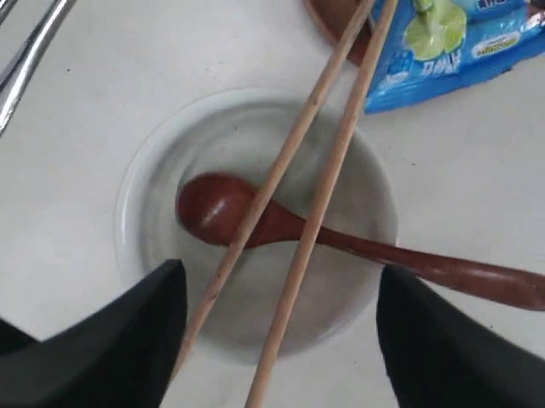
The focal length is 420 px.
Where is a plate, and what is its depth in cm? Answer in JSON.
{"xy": [232, 132], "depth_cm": 22.2}
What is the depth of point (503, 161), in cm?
24.5
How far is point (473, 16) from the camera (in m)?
0.19
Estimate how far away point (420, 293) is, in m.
0.10
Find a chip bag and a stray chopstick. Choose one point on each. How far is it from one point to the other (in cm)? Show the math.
Chip bag: at (445, 46), depth ≈ 18.7 cm
Stray chopstick: at (354, 106), depth ≈ 18.6 cm
Offset across the image ≈ 4.8 cm
Depth offset = 18.7 − 18.6 = 0.1 cm
Straight-line distance = √(offset across the image² + depth offset²) = √(4.8² + 0.1²) = 4.8 cm
